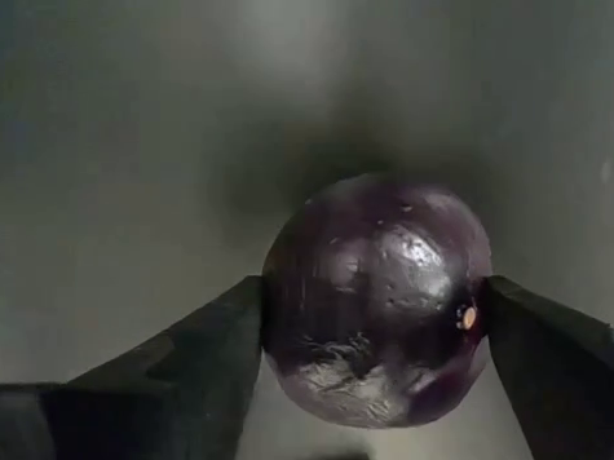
What's the distance from my viewpoint to the surface at (69, 78)? Tell me briefly.
About 0.150 meters.
between the surface at (133, 430) and the surface at (356, 85) which is further from camera
Tell me briefly.
Probably the surface at (356, 85).
what depth is the surface at (507, 206) at
Answer in a sentence.
The surface at (507, 206) sits about 0.148 meters away.
Depth of the surface at (343, 206) from the viewer? Tell me briefly.
0.101 meters, roughly.
